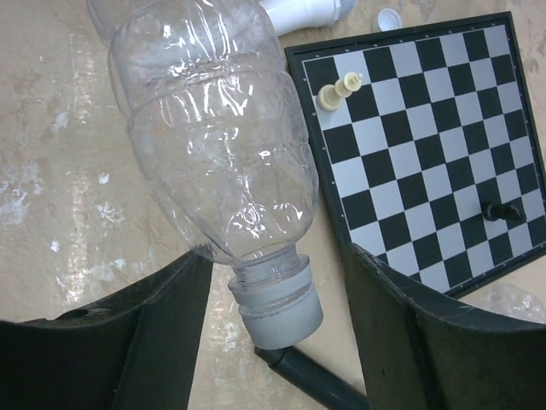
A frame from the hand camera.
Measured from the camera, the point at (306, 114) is 33.4 centimetres away.
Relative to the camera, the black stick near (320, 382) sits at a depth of 32.8 centimetres.
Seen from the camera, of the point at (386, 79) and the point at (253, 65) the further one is the point at (386, 79).
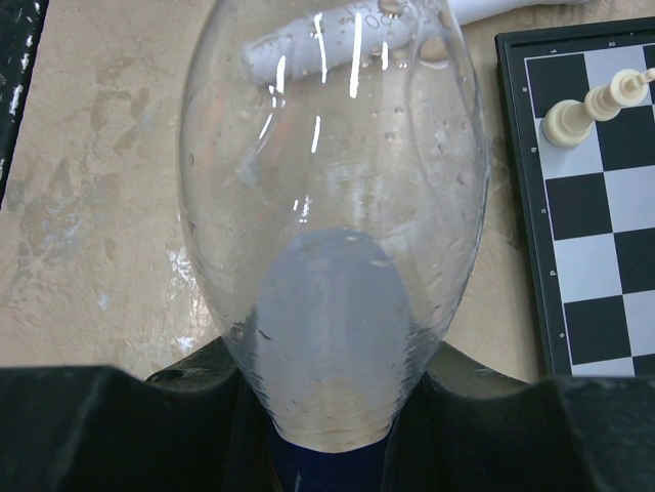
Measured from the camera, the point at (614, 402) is 3.2 centimetres away.
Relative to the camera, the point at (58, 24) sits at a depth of 24.1 centimetres.
